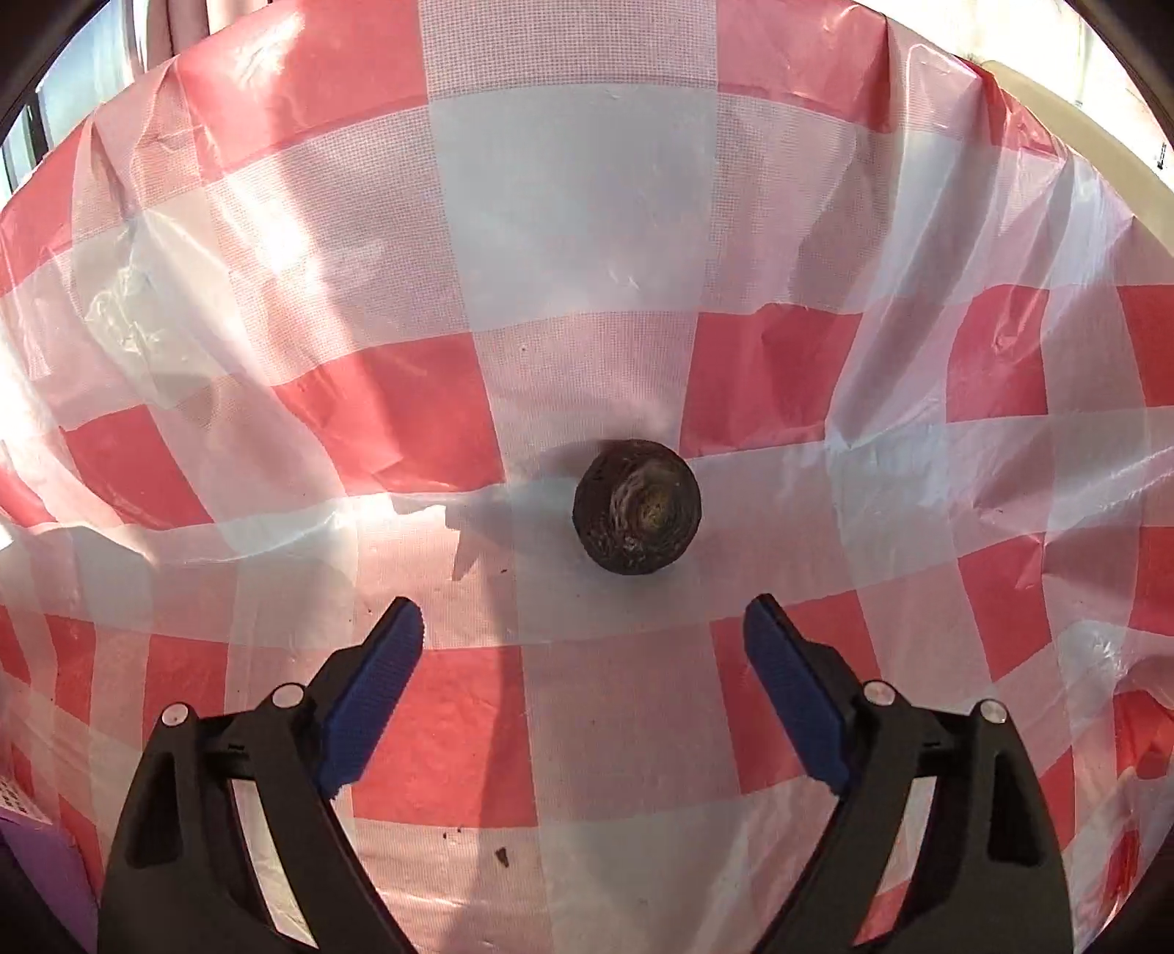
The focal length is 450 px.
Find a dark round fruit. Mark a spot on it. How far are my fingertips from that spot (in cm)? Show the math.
Where the fingertips would meet: at (584, 601), depth ≈ 13.1 cm
Dark round fruit: at (637, 498), depth ≈ 11.6 cm
Ahead = object depth - fingertip depth = 11.6 - 13.1 = -1.5 cm
Right of the fingertips ≈ 1.4 cm
Down from the fingertips ≈ -3.1 cm
Straight-line distance = √(ahead² + right² + down²) = √((-1.5)² + 1.4² + (-3.1)²) = 3.7 cm
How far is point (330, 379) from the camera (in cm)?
10.0
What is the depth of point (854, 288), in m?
0.10
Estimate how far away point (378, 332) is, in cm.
9.5
